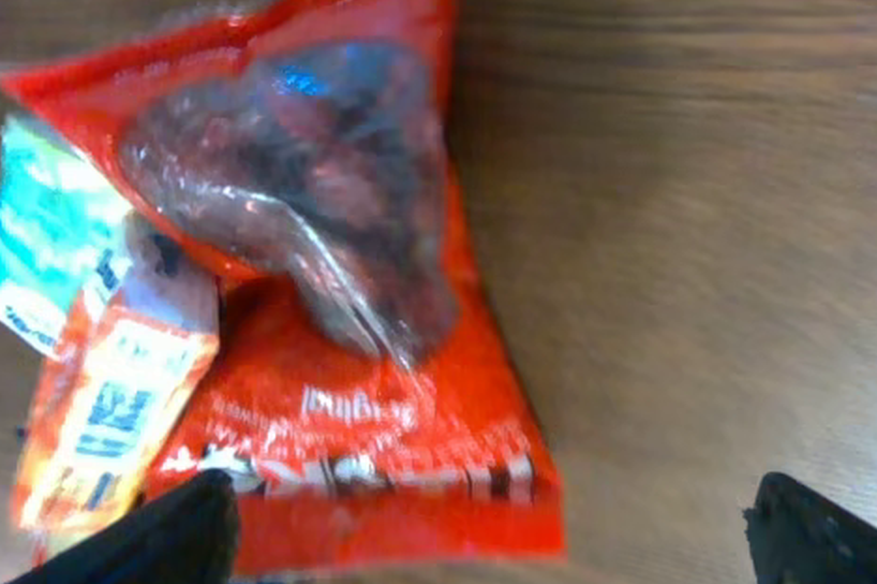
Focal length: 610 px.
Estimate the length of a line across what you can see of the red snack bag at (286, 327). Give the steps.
True size ≈ 13.5 cm
Endpoints: (228, 15), (331, 567)
Size in pixels = sqrt((331 - 228)^2 + (567 - 15)^2) = 562 px
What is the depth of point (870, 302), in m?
0.136
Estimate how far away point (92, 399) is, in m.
0.149
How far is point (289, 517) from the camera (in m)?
0.157
